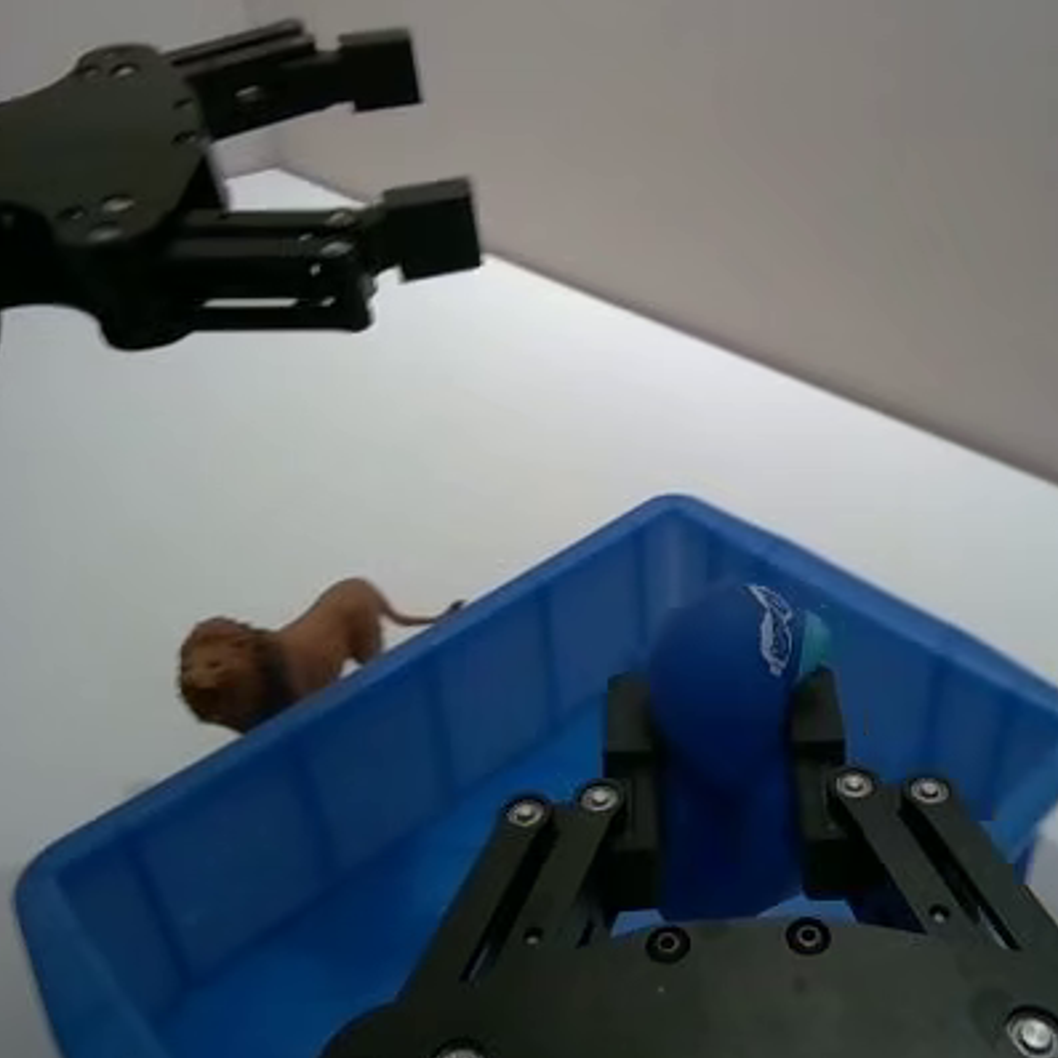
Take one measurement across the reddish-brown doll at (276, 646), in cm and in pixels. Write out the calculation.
Actual size ~ 8.0 cm
Edge pixels: (183, 700), (377, 589)
Size in pixels = sqrt((377 - 183)**2 + (700 - 589)**2) = 224 px
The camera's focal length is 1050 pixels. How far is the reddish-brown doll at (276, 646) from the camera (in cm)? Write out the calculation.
Distance = focal length * actual size / size in pixels = 1050 * 8.0 / 224 = 37.5 cm
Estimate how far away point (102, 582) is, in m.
0.47
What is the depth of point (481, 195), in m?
0.78
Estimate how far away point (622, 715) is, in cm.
16.3
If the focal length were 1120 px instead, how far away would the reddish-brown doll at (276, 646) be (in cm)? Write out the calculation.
Distance = focal length * actual size / size in pixels = 1120 * 8.0 / 224 = 40.0 cm
